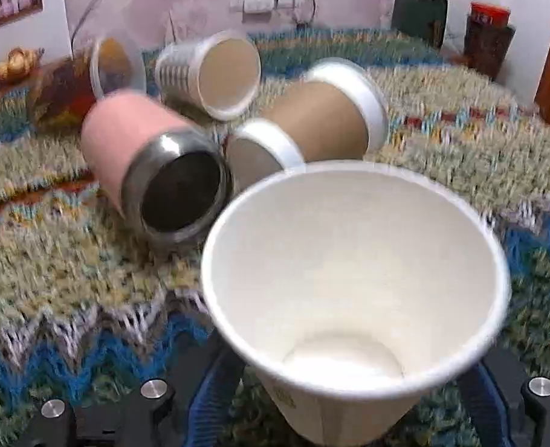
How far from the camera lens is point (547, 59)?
1.339m

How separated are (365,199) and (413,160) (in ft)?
0.532

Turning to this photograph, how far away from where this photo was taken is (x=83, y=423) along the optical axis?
71 millimetres

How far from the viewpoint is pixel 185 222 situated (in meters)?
0.191

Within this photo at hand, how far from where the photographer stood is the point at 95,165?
19.6 centimetres

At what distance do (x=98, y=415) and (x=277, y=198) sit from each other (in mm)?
76

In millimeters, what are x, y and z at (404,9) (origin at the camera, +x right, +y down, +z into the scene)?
(525, -940, 1355)

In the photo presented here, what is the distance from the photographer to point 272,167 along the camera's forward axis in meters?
0.182

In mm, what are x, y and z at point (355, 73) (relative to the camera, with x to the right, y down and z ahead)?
(45, -89, 204)

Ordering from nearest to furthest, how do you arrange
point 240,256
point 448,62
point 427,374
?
point 427,374 → point 240,256 → point 448,62

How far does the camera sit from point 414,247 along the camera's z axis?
10.8 centimetres

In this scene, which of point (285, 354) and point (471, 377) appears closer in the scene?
point (471, 377)

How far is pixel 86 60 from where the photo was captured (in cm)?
26.3

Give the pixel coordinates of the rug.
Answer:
(11, 299)

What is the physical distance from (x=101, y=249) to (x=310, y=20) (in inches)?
64.36

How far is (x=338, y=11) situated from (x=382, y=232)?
172.6 cm

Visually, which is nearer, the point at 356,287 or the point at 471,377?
the point at 471,377

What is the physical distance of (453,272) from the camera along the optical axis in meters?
0.094
